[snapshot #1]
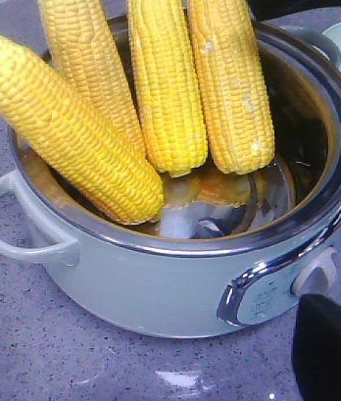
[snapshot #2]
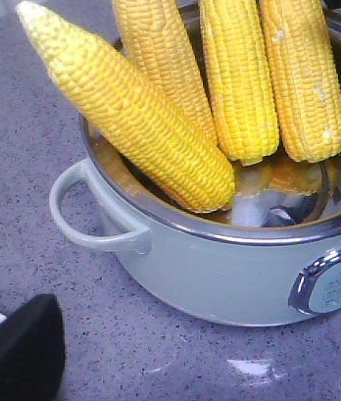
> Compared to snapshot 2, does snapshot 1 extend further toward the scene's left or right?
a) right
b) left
a
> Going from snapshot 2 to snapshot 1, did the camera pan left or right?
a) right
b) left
a
